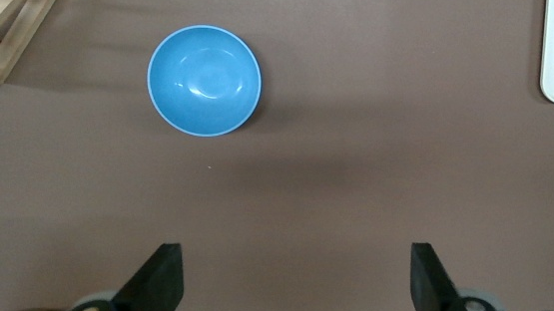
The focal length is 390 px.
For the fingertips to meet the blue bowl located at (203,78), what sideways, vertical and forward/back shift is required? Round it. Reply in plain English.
Your fingertips get to the blue bowl located at (203,78) if you move the hand 0.15 metres to the left, 0.07 metres up and 0.35 metres forward.
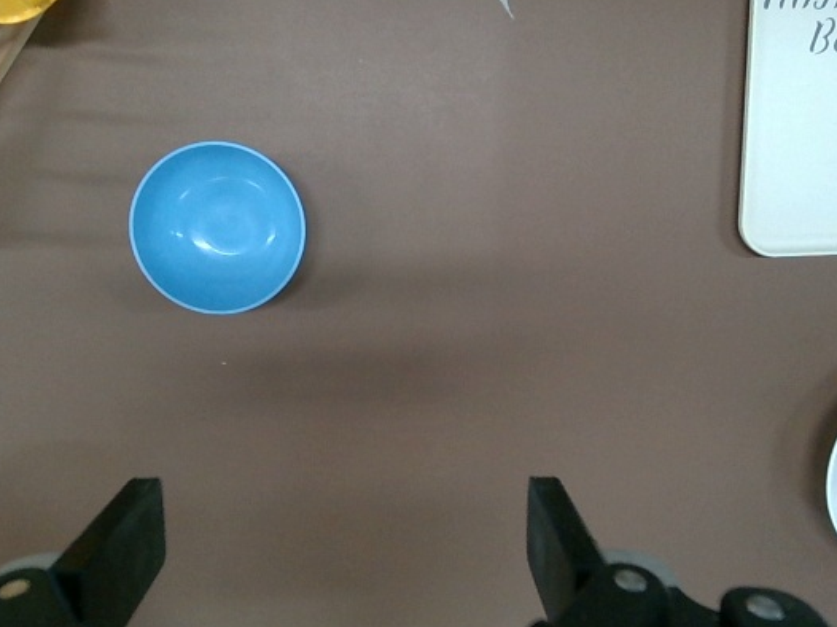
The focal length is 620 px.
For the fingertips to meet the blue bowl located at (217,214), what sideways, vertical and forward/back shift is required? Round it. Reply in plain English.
Your fingertips get to the blue bowl located at (217,214) if you move the hand 0.13 metres to the left, 0.07 metres up and 0.36 metres forward.
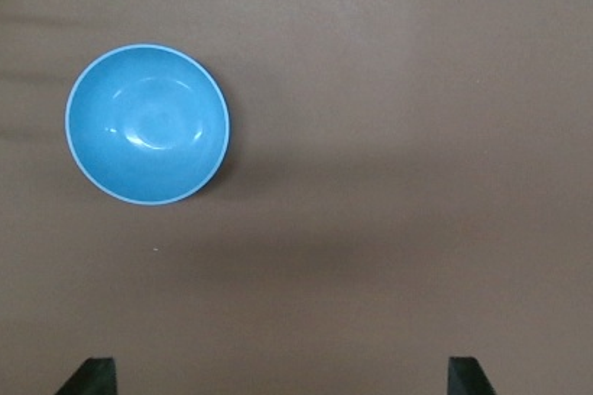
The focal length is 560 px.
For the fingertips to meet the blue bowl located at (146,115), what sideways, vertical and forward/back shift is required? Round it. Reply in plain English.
Your fingertips get to the blue bowl located at (146,115) if you move the hand 0.15 metres to the left, 0.07 metres up and 0.35 metres forward.
